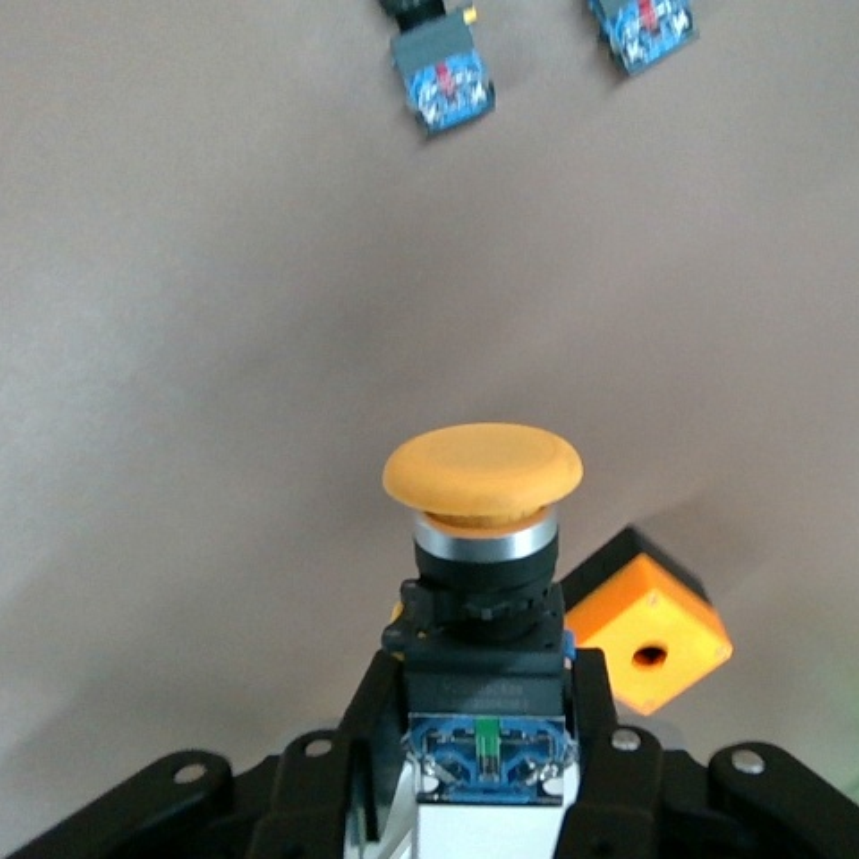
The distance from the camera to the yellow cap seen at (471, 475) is 130mm.
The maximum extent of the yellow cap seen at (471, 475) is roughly 38mm.
